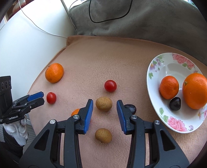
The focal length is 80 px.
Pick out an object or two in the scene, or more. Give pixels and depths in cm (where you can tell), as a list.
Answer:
- floral plate (167,60): 13.7 cm
- longan (103,103): 12.9 cm
- peach blanket (103,62): 22.2 cm
- orange (194,90)

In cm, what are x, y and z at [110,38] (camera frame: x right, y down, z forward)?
(2.6, -17.3, 28.4)

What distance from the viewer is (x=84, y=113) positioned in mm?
83

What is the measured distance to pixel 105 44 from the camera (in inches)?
10.75

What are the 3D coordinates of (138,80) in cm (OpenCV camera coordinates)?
(7.4, -0.2, 15.8)

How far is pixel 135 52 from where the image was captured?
0.207 meters

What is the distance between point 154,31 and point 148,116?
219mm

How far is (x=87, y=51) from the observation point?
0.281 m

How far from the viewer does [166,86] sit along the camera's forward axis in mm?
99

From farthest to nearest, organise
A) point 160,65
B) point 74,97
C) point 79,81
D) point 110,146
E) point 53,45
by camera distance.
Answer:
1. point 53,45
2. point 79,81
3. point 74,97
4. point 160,65
5. point 110,146

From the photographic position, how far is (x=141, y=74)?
0.541 ft

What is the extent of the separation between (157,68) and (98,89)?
0.449 ft

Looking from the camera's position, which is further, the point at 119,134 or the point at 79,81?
the point at 79,81

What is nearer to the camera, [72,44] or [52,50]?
[52,50]

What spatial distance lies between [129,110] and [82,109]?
0.058 meters

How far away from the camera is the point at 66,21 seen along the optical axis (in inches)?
12.14

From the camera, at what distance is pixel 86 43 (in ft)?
1.087

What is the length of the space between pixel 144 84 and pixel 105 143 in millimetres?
133
